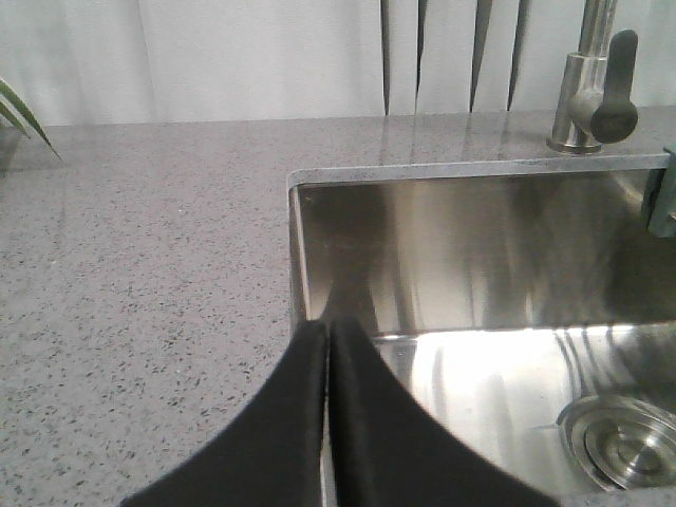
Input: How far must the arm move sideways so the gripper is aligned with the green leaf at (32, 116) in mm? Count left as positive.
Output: 245
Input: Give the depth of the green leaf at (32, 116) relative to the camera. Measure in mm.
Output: 454
